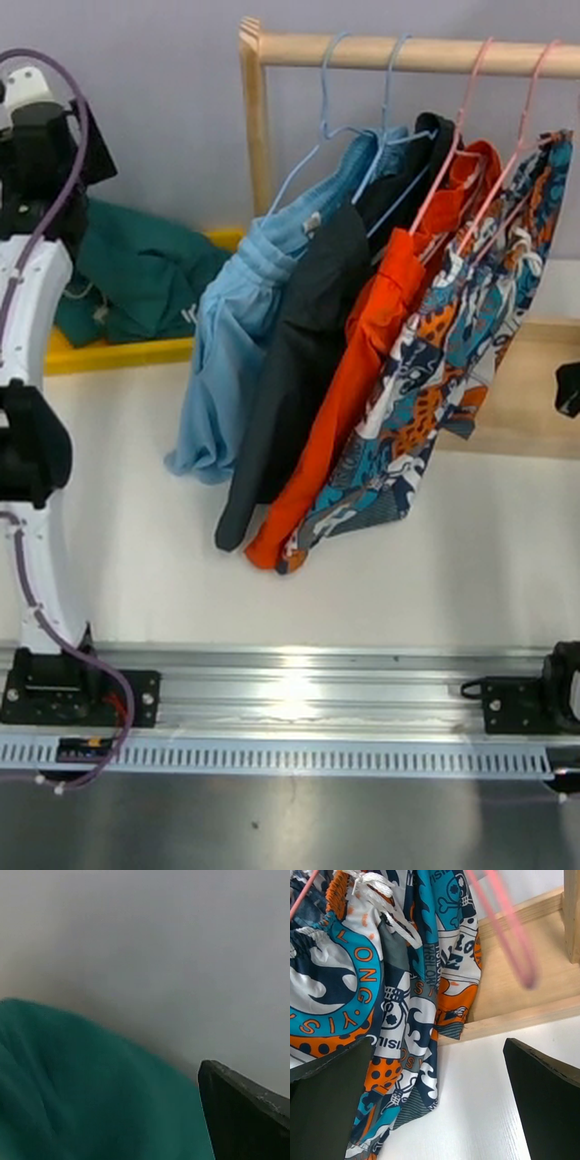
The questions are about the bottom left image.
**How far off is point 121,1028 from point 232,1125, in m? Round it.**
~0.29 m

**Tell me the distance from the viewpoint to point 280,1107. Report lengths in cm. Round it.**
~10 cm

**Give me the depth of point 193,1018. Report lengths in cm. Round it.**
~35 cm

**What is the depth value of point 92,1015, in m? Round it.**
~0.40 m

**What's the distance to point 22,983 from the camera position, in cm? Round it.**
~40 cm

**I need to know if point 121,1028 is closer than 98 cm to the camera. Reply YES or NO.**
YES

